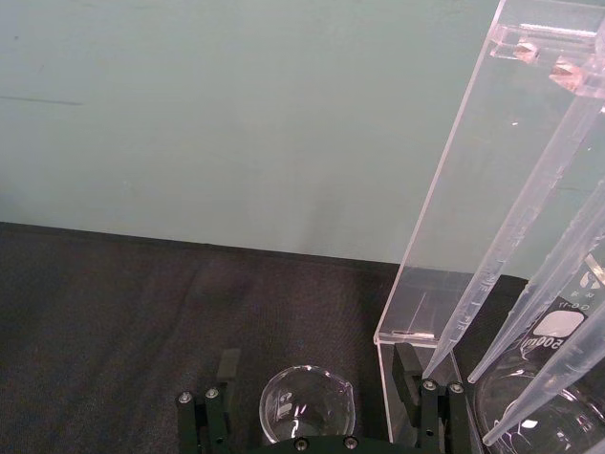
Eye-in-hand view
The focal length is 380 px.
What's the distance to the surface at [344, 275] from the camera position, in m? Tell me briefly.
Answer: The distance from the camera to the surface at [344, 275] is 0.280 m.
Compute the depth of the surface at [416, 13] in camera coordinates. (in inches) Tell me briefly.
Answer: The surface at [416, 13] is at a depth of 16.7 in.
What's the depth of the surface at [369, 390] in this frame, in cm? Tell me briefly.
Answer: The estimated depth of the surface at [369, 390] from the camera is 22.2 cm.
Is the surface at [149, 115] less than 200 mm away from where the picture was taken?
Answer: no
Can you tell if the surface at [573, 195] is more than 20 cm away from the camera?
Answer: yes
